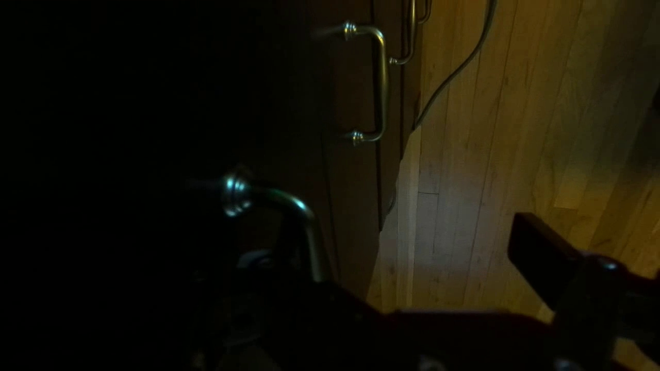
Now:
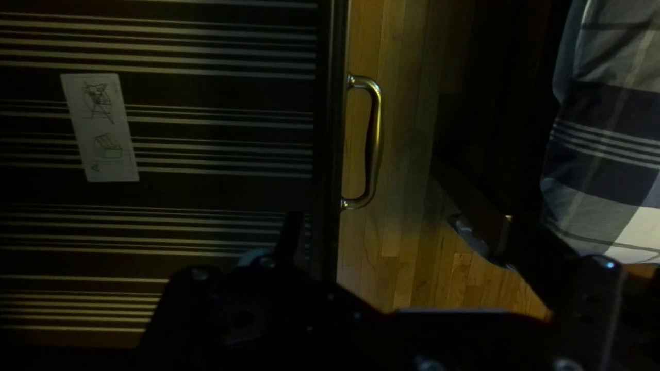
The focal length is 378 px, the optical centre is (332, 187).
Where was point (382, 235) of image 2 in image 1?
[559, 183]
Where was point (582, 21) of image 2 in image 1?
out of view
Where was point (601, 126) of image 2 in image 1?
out of view
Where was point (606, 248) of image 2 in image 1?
out of view
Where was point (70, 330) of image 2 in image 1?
out of view
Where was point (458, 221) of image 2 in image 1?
out of view
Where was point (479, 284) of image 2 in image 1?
out of view
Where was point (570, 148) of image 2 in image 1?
out of view
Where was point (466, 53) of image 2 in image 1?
out of view
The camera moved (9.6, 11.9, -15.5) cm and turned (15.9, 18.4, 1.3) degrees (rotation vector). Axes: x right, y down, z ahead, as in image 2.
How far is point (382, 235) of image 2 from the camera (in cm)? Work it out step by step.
In image 1: (559, 183)
Lens distortion: small
With the camera's turn undone = (559, 183) rotated by (-15.9, -18.4, -1.3) degrees = (421, 282)
Parallax in y = 282 - 235 = 47 px
Pixels from centre = 282 - 187 = 95 px
Depth = (focal length * move down - pixels from centre * move ahead) / parallax = (378 * 11.9 - 95 * (-15.5)) / 47 = (4498.2 - (-1472.5)) / 47 = 5970.7 / 47 = 127.0 cm
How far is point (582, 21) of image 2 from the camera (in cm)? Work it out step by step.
In image 1: out of view, so can't triangulate
Depth by eye: about 54.2 cm
